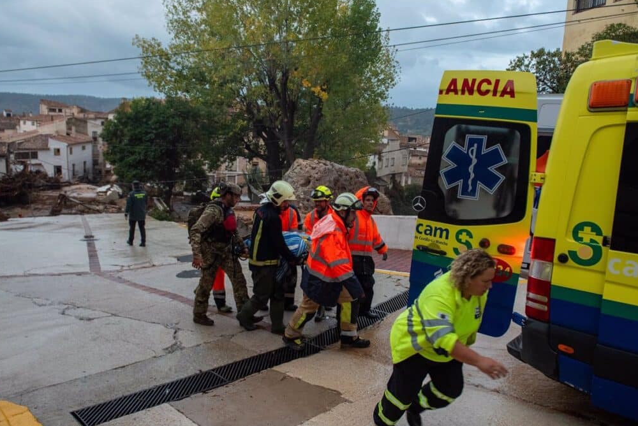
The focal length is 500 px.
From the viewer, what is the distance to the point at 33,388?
13.5 feet

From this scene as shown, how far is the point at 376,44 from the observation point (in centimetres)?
2477

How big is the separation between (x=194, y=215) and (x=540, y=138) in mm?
5573

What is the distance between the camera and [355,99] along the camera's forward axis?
26182 millimetres

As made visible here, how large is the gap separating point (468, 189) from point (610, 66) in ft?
5.12

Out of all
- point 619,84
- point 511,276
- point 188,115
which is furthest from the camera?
point 188,115

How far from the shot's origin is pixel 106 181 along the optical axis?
57.1 m

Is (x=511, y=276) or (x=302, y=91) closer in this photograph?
(x=511, y=276)

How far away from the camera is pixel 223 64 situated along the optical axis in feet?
78.0

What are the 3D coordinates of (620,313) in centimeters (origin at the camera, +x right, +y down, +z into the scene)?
(189, 63, 311)

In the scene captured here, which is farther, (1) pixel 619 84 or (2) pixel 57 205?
(2) pixel 57 205

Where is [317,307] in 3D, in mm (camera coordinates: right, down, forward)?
(-16, 947, 4949)

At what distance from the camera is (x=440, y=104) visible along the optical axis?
468 centimetres

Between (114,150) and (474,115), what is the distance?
31995mm

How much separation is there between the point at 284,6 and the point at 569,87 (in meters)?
21.3

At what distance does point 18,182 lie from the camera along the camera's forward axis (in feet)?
101

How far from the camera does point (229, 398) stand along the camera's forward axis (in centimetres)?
403

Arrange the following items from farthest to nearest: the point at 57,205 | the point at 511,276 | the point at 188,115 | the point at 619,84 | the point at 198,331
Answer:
the point at 188,115 → the point at 57,205 → the point at 198,331 → the point at 511,276 → the point at 619,84

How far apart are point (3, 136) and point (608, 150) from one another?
3272 inches

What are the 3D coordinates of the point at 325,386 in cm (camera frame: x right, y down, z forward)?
(6, 149, 427)

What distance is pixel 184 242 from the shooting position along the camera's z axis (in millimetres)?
12009

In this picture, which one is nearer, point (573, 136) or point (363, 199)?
point (573, 136)

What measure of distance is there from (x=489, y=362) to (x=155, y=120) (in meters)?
32.0
